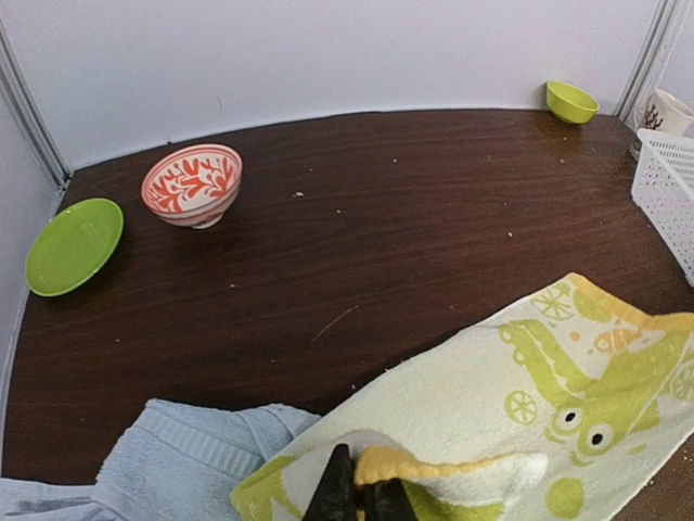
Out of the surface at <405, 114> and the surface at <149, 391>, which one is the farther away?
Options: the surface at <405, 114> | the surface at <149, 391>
the surface at <405, 114>
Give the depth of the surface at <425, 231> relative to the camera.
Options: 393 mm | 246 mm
393 mm
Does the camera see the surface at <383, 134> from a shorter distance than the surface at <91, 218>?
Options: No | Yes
No
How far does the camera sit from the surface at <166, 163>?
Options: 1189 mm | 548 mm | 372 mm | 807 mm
372 mm
